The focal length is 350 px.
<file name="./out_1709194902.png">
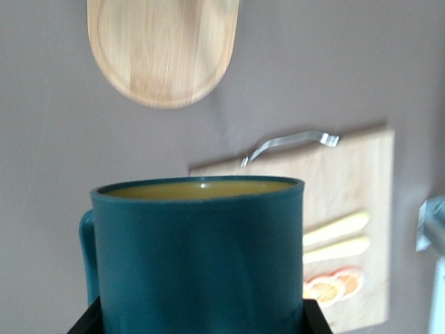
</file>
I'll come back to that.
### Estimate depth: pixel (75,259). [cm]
approx. 45.4 cm

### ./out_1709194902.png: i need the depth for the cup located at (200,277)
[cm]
approx. 9.9 cm

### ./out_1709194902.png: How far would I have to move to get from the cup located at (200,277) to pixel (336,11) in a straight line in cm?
approx. 33.8 cm

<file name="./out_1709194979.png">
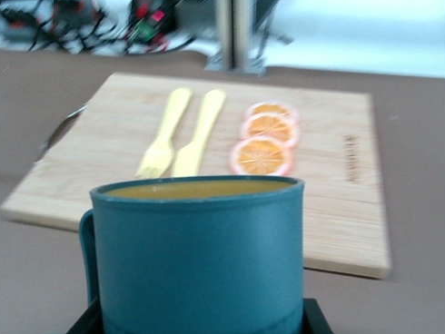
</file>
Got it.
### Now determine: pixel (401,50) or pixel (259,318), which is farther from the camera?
pixel (401,50)

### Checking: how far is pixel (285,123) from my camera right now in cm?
approx. 37.0 cm

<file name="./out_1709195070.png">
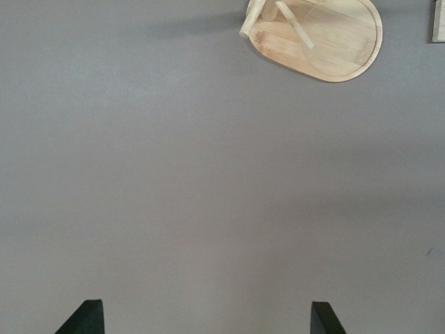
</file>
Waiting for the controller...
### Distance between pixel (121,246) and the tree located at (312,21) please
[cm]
approx. 51.1 cm

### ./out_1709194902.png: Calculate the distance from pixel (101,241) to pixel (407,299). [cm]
approx. 57.8 cm

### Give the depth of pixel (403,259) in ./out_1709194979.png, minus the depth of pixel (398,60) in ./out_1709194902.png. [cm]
-11.1 cm

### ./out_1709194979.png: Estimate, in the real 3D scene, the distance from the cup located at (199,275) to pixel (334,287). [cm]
approx. 18.9 cm

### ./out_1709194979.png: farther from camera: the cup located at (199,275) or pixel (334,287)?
pixel (334,287)

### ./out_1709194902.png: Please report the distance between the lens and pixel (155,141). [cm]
approx. 39.5 cm

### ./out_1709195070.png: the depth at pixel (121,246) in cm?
approx. 65.7 cm

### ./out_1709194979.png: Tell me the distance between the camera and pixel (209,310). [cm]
approx. 10.2 cm

